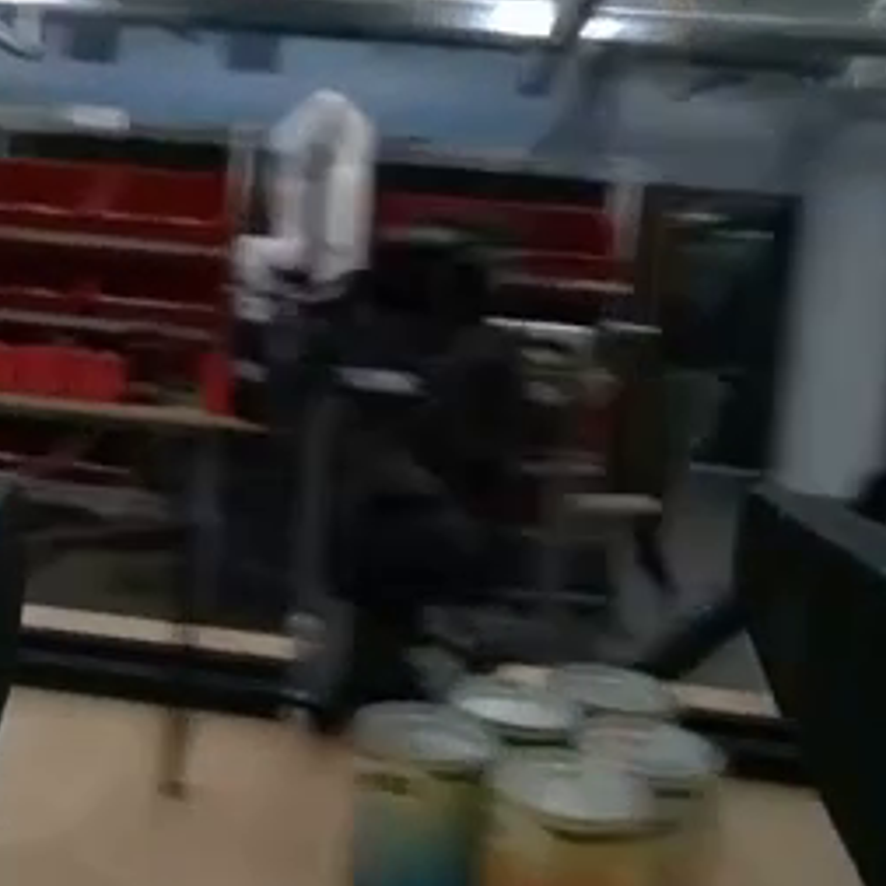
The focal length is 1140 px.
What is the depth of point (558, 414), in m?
0.58
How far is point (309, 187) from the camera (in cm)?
279.3
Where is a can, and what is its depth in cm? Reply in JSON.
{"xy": [425, 747], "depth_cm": 50.6}
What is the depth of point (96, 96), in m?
5.16
